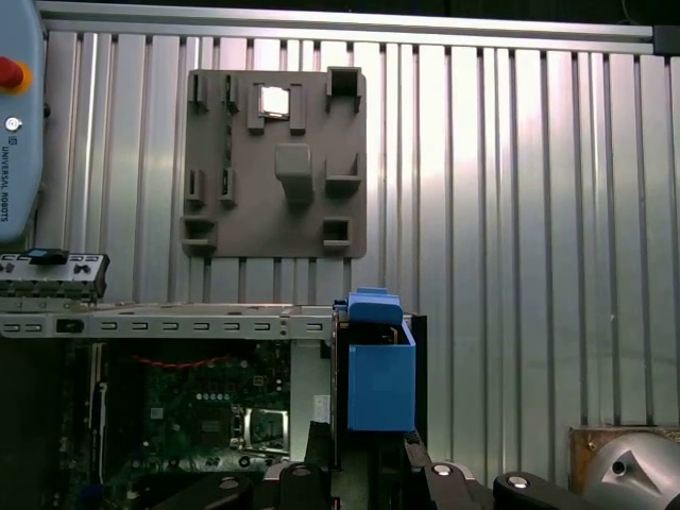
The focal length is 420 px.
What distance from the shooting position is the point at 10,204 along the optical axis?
0.433 meters

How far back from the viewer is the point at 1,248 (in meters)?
0.459

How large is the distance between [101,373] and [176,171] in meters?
0.228

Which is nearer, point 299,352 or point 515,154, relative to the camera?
point 299,352

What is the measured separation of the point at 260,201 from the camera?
1.552 feet

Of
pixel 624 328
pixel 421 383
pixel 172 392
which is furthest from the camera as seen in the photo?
pixel 624 328

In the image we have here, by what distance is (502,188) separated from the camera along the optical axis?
0.495 metres

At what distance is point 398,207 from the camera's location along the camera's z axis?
489mm

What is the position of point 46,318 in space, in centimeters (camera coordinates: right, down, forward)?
(-21.0, 4.2, 29.7)

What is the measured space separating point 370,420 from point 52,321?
0.277 m

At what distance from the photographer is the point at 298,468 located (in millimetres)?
114

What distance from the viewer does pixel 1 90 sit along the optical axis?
0.437 metres

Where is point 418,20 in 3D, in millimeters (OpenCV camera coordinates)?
(94, -290, 506)

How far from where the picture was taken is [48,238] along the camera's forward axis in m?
0.468

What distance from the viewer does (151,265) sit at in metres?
0.471

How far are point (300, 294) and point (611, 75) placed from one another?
466 millimetres

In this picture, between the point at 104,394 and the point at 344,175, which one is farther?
the point at 344,175

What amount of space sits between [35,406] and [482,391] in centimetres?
46.3

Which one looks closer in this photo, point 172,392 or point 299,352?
point 299,352

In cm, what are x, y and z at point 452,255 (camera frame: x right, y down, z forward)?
(12.9, -0.5, 48.6)

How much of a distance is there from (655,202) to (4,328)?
663 mm

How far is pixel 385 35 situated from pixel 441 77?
85mm

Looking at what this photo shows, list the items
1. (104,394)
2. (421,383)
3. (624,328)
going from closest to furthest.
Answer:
(421,383) → (104,394) → (624,328)
